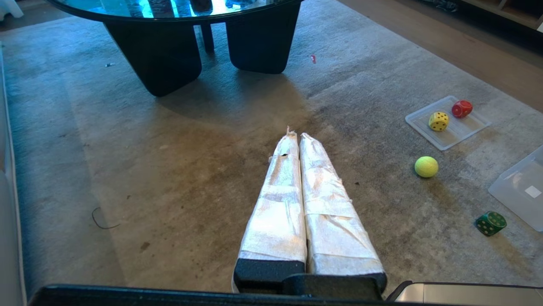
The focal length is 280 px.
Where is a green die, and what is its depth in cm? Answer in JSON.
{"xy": [491, 222], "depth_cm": 72.7}
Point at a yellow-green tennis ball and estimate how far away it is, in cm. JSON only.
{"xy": [426, 167], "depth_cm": 83.2}
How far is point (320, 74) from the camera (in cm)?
119.5
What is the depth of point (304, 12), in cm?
155.8
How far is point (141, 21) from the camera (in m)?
0.619
